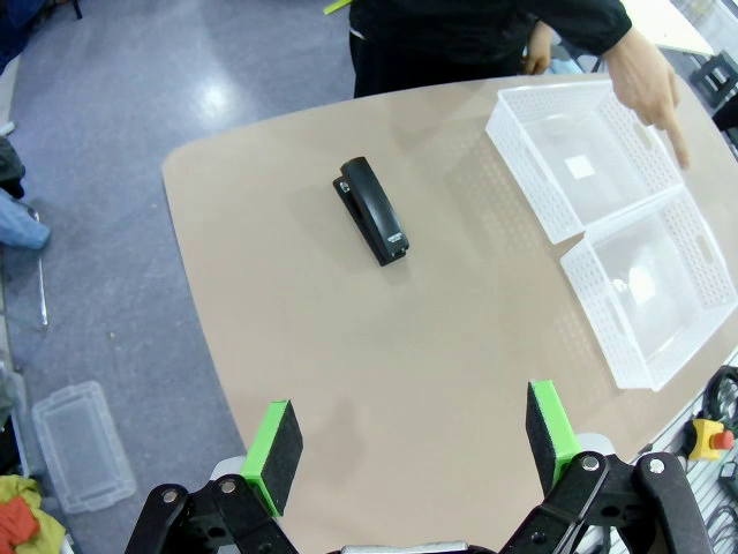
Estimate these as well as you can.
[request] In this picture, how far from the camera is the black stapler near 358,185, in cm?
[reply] The black stapler near 358,185 sits about 43.6 cm away.
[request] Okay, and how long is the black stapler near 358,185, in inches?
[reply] Around 4.6 in long.
